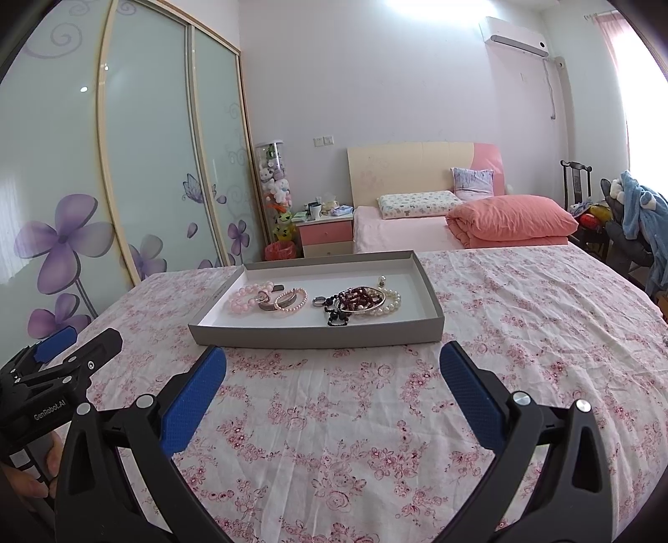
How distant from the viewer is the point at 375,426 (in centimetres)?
18.8

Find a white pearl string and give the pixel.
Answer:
(388, 302)

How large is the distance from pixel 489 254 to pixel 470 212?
0.816 m

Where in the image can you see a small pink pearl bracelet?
(291, 301)

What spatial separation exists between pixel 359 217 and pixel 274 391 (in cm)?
181.0

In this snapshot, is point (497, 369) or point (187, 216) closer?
point (497, 369)

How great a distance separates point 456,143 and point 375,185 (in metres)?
0.861

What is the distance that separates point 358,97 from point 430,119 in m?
0.668

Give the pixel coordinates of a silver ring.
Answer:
(318, 302)

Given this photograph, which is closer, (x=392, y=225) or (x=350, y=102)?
(x=392, y=225)

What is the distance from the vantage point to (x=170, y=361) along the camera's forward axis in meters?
0.285

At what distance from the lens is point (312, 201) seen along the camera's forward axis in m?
2.308

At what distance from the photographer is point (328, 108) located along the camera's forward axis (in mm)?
1954

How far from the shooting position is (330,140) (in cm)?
207.7

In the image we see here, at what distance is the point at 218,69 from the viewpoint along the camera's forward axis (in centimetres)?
145.0

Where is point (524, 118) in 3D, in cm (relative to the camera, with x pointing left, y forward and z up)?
(-193.8, 172.2, 154.7)

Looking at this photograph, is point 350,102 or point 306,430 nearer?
point 306,430

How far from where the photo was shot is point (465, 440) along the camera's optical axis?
0.155 meters

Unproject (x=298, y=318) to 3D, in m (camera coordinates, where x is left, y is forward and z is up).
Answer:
(0.049, 0.353, -0.065)

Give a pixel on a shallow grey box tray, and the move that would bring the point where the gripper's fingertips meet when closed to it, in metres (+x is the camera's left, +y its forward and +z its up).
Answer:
(317,335), offset (0.018, 0.148, -0.034)

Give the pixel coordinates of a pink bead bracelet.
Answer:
(244, 301)

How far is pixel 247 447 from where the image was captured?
0.581 ft
